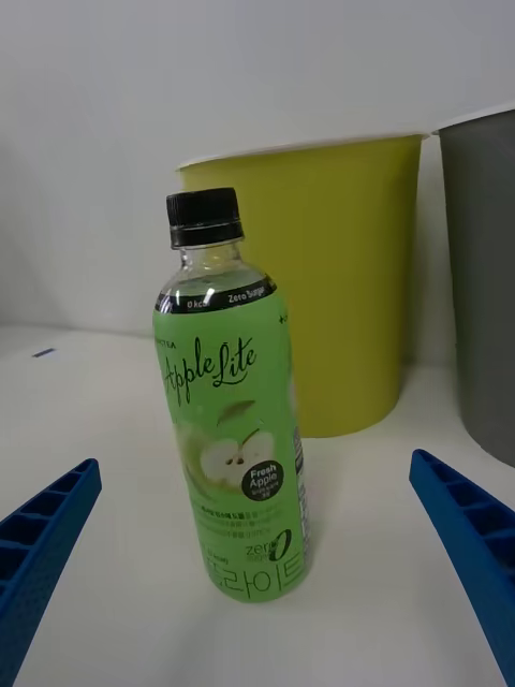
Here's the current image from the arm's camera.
I need the width of the bottle at <222, 341>. [centimetres] Roughly is fine. Digits only. 6
What distance separates the bottle at <222, 341> from the camera (centimetres)? Roughly is fine. Digits only. 17
